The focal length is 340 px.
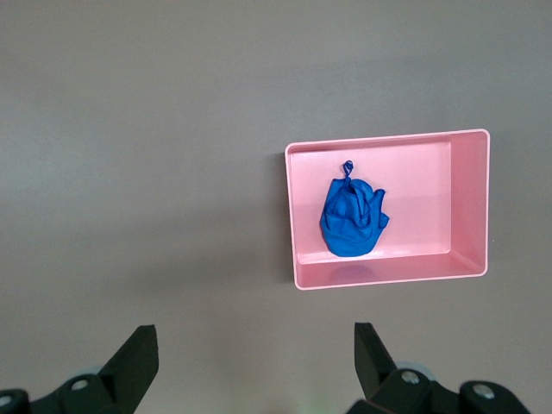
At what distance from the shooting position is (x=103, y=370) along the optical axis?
11.7 cm

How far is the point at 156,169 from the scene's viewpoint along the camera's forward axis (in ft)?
2.030

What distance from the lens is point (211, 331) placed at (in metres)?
0.671

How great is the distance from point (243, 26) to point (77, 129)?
0.355 metres

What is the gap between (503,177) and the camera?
0.616 m

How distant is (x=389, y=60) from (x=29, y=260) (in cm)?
77.6

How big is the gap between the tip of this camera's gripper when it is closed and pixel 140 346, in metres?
0.055

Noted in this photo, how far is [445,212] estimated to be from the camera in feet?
2.067

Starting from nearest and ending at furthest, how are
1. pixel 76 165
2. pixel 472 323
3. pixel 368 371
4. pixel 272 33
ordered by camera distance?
pixel 368 371, pixel 272 33, pixel 76 165, pixel 472 323

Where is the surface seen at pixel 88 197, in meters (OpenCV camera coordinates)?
(-0.359, -0.021, 0.628)

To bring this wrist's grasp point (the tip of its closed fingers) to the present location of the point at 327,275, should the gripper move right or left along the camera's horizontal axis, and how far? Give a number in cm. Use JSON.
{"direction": "right", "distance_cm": 9.8}

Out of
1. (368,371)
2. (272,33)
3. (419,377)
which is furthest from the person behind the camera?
(272,33)

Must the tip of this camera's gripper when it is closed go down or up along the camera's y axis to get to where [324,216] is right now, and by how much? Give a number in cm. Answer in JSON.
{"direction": "up", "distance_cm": 4.5}

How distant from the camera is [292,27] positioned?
1.891 feet

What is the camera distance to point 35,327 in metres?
0.672

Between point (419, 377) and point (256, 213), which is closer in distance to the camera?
point (419, 377)

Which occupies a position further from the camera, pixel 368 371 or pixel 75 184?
pixel 75 184

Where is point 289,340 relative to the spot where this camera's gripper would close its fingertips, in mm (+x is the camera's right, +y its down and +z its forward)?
(33, 207, 509)

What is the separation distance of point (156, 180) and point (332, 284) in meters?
0.370

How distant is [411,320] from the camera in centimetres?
66.4

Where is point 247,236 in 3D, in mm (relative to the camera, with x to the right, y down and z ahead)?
(-58, 54, 638)

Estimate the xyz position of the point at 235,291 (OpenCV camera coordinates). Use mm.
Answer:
(-83, 165, 657)

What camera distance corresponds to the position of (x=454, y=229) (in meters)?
0.626

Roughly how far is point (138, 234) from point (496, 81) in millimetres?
714

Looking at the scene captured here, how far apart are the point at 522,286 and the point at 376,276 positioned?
0.323 m

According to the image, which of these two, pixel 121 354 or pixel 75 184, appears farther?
pixel 75 184

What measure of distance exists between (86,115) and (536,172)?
0.835m
